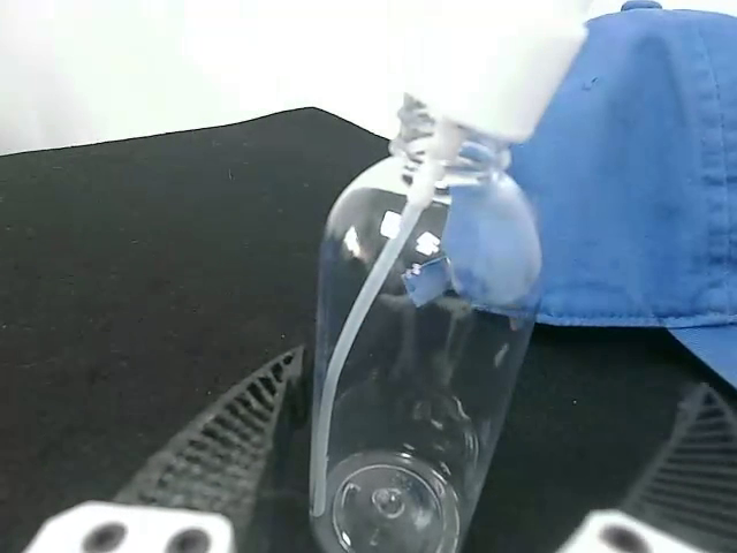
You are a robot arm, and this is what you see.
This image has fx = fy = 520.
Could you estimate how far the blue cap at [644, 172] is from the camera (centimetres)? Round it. roughly 19 cm
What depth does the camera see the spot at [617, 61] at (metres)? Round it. roughly 0.20 m
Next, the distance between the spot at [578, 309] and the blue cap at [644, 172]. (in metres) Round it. roughly 0.05 m
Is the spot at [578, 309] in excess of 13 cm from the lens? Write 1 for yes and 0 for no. 1
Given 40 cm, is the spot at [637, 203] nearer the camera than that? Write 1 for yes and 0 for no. 1
